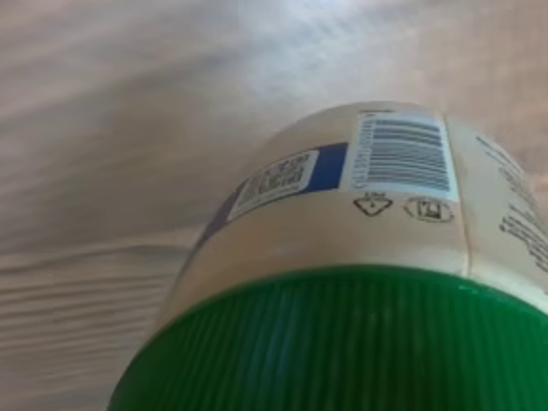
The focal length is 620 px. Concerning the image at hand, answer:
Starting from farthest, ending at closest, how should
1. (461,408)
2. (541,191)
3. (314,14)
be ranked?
(541,191) > (314,14) > (461,408)

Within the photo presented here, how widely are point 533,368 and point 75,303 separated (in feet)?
0.921

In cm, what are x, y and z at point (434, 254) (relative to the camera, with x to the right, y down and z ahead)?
(1.9, 0.6, 6.9)

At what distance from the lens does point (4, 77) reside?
291 mm

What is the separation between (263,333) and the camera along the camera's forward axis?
0.210ft

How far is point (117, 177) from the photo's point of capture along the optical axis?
0.989 feet

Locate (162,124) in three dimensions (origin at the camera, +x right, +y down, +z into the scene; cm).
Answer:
(-5.0, -3.7, 29.8)

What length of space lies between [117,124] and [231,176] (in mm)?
56

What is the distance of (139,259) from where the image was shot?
0.309 m

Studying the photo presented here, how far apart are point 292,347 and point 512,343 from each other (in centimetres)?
2.3

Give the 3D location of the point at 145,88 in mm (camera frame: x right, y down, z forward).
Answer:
(-57, -53, 295)

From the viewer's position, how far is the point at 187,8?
29.0cm

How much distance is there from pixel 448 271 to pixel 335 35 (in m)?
0.246

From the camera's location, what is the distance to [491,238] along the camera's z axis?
0.246 feet

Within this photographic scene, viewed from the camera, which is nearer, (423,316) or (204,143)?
(423,316)

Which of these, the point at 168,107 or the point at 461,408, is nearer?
the point at 461,408

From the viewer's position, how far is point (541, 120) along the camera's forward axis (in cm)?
31.0

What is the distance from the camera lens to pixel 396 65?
30.0 cm

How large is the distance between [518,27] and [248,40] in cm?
13.5

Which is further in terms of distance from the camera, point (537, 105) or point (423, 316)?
point (537, 105)

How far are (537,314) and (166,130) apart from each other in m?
0.250

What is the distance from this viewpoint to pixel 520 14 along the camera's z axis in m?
0.300

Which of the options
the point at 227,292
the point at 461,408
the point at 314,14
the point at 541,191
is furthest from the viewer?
the point at 541,191
